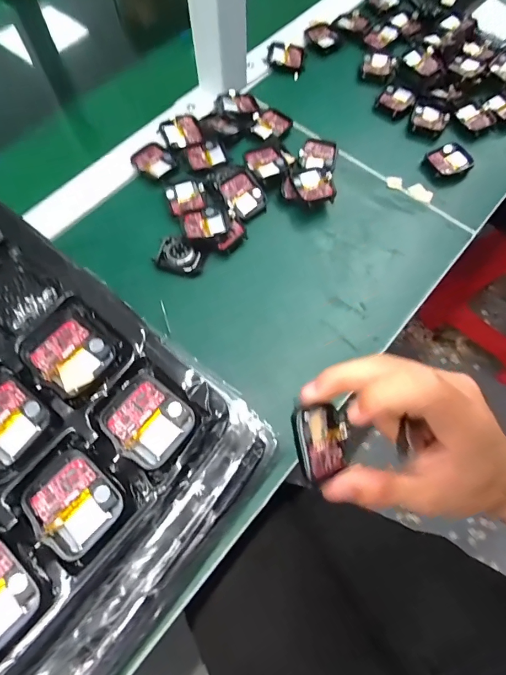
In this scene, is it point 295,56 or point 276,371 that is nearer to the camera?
point 276,371

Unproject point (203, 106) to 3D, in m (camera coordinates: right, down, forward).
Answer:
(-0.054, -0.252, 0.423)

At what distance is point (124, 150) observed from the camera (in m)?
0.396

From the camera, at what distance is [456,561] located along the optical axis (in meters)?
0.415

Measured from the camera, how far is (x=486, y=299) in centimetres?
124.1

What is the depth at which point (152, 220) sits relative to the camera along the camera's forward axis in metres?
0.377

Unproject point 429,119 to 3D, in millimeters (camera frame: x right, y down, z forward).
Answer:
(190, -235, 420)

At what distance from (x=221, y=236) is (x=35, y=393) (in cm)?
21.4

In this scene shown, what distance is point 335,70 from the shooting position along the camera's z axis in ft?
1.528

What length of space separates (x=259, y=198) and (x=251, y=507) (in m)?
0.274

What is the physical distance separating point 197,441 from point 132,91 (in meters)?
0.724

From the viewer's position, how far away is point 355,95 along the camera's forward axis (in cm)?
45.0

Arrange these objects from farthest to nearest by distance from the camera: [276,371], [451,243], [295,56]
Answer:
[295,56] → [451,243] → [276,371]

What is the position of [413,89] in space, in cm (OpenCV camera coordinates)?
(18.0, -27.8, 43.6)

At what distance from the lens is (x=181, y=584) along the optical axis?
0.256 m

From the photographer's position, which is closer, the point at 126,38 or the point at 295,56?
the point at 295,56

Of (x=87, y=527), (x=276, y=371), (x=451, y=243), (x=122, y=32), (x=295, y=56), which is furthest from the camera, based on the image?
(x=122, y=32)

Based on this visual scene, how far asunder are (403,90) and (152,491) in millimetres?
481

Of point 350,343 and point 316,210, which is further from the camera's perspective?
point 316,210

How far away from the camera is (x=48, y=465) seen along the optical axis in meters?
0.193

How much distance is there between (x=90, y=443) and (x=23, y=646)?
0.277ft

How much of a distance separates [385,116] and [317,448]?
0.394 m

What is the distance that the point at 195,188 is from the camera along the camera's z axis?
0.381 meters
